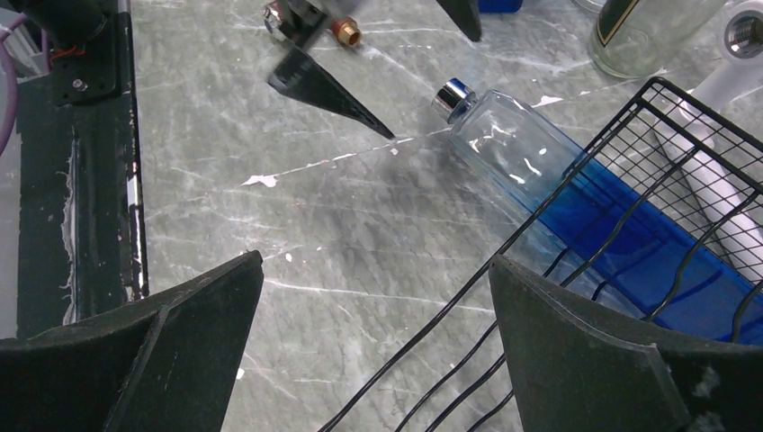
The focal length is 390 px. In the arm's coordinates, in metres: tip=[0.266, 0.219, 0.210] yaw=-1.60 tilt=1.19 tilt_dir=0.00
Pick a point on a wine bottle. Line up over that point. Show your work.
Wine bottle: at (645, 43)
Where the gripper would land: (397, 307)
Error right in the image ≈ 0.223 m
Error up in the image ≈ 0.221 m
Image right, in the arm's axes = (cos(yaw), sin(yaw)) = (cos(-1.60), sin(-1.60)) = (-0.029, -1.000)
Image up, in the arm's axes = (-sin(yaw), cos(yaw)) = (1.000, -0.029)
Move = error right × image right + error up × image up = 0.223 × (-0.029, -1.000) + 0.221 × (1.000, -0.029) = (0.215, -0.229) m
Target = tip + move = (0.266, 0.219) + (0.215, -0.229) = (0.481, -0.010) m
Length of the move = √(0.215² + (-0.229)²) = 0.314 m
Lined up before the move (within 0.02 m)? 0.314 ≥ 0.02, so no
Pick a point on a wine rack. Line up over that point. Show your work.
Wine rack: at (630, 162)
Where the gripper would land: (397, 307)
Error right in the image ≈ 0.222 m
Error up in the image ≈ 0.133 m
Image right, in the arm's axes = (cos(yaw), sin(yaw)) = (cos(-1.60), sin(-1.60)) = (-0.029, -1.000)
Image up, in the arm's axes = (-sin(yaw), cos(yaw)) = (1.000, -0.029)
Move = error right × image right + error up × image up = 0.222 × (-0.029, -1.000) + 0.133 × (1.000, -0.029) = (0.127, -0.226) m
Target = tip + move = (0.266, 0.219) + (0.127, -0.226) = (0.393, -0.007) m
Length of the move = √(0.127² + (-0.226)²) = 0.259 m
Lined up before the move (within 0.02 m)? 0.259 ≥ 0.02, so no
